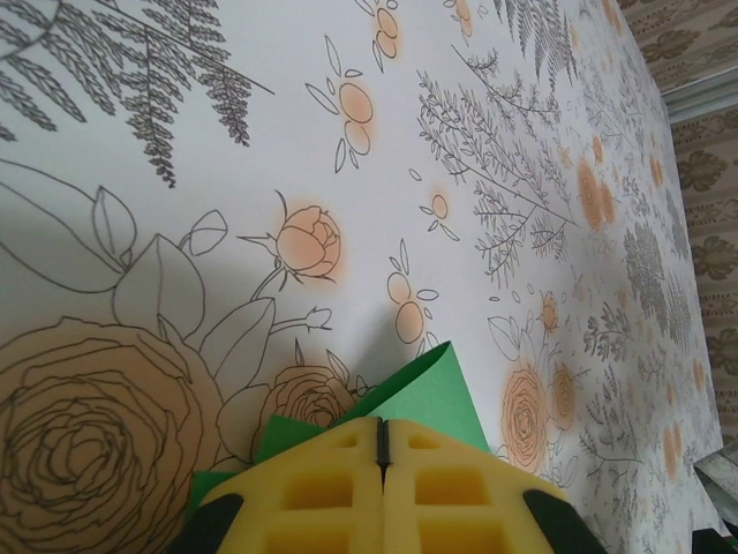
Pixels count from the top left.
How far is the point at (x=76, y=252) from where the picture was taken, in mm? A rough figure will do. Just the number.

67

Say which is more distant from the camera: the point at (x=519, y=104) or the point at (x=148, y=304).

point at (x=519, y=104)

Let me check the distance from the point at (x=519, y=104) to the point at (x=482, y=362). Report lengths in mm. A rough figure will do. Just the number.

132

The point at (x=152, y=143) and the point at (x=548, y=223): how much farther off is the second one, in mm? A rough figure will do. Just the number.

140

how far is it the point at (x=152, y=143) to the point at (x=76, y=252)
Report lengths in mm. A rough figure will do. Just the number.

23

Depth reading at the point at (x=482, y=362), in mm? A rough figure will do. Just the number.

152

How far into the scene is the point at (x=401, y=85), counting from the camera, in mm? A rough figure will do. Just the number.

140

